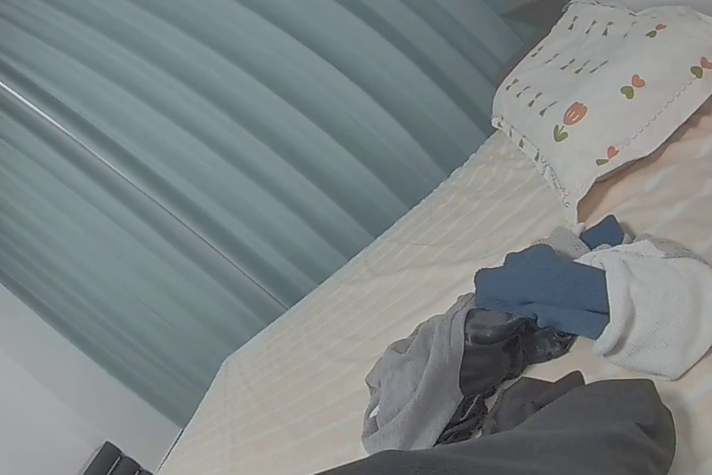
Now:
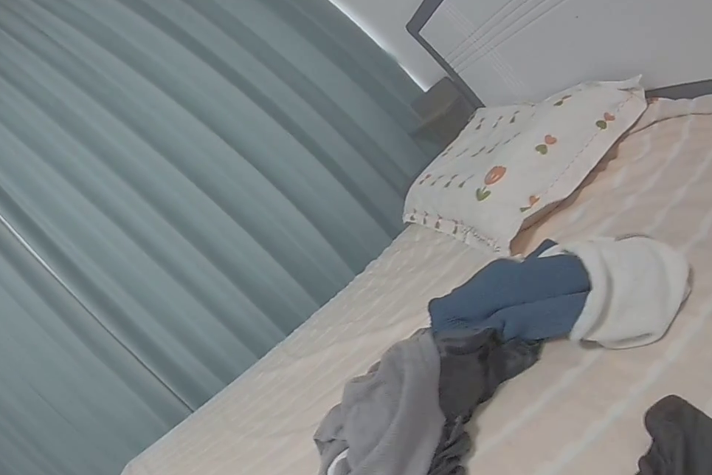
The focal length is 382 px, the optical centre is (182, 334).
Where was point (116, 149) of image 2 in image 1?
[180, 58]
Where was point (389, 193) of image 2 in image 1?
[480, 82]
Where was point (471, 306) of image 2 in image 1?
[508, 292]
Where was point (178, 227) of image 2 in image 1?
[255, 130]
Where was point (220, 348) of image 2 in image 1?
[308, 248]
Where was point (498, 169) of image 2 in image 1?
[578, 107]
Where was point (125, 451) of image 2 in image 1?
[223, 345]
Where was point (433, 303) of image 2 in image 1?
[481, 274]
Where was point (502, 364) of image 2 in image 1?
[532, 349]
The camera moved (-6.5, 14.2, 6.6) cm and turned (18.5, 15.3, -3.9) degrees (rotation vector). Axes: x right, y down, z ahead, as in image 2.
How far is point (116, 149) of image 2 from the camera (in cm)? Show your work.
Match in image 1: (180, 58)
Lens distortion: too large to triangulate
Depth: about 156.5 cm
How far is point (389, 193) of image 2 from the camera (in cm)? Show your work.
Match in image 1: (480, 82)
Lens distortion: too large to triangulate
Depth: about 135.5 cm
